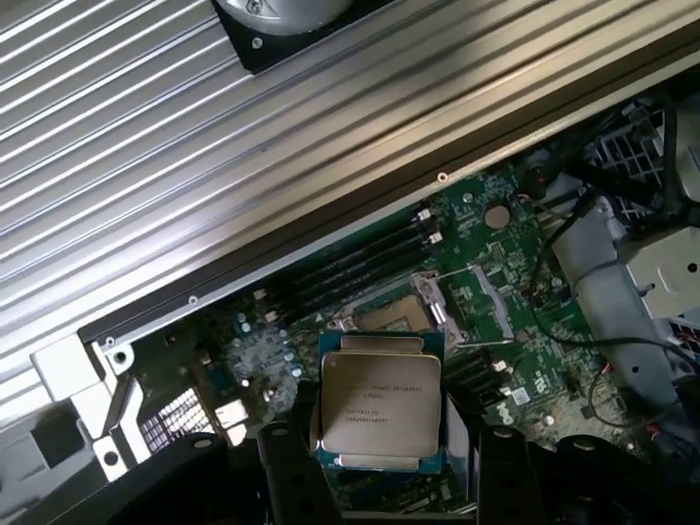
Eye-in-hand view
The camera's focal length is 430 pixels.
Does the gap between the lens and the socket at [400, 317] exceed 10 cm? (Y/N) Y
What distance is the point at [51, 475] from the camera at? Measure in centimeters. about 39.9 cm
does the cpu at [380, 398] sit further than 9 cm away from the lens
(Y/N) Y
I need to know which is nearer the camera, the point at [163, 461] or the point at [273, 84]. the point at [163, 461]
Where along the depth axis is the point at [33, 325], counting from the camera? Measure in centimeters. about 40.5 cm
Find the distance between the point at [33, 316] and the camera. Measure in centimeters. about 40.4 cm
